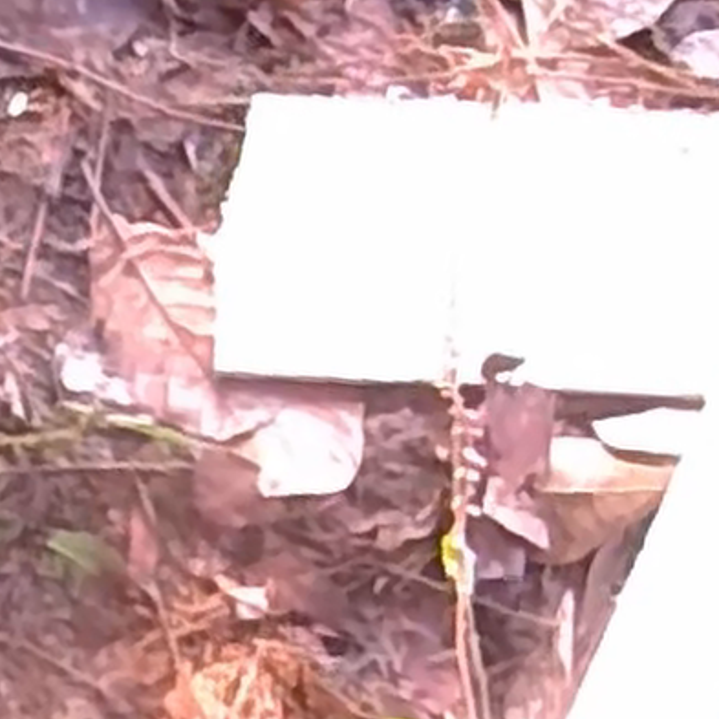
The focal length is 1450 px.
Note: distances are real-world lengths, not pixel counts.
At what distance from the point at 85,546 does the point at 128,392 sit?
62mm

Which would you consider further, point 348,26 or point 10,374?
point 348,26

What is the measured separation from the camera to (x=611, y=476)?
1.687 ft

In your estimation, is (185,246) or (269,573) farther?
(185,246)

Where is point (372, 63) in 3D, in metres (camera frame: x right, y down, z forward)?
(0.005, -0.122, 0.608)

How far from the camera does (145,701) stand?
503 mm

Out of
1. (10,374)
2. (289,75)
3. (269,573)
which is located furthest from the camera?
(289,75)

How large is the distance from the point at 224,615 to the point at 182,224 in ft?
0.56

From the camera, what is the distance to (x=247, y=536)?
51.6 cm

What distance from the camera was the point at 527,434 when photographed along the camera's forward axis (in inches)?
20.50

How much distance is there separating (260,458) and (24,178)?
0.572ft

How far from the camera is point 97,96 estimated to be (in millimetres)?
625

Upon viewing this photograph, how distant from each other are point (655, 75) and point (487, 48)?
0.229ft

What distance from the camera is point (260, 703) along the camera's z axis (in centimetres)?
49.8

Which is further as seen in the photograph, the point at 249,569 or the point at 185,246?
the point at 185,246

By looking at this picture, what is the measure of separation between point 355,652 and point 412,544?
4.3 cm

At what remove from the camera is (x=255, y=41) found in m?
0.64

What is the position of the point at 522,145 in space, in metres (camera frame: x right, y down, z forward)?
(0.066, -0.086, 0.591)

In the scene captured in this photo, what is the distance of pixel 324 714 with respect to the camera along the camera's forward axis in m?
0.49

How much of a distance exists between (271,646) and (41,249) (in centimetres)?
19.9

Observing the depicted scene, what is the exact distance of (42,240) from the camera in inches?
23.56

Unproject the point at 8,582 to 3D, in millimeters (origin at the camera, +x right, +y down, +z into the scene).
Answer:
(-128, 81, 528)

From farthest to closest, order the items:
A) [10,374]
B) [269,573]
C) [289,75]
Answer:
[289,75] > [10,374] > [269,573]
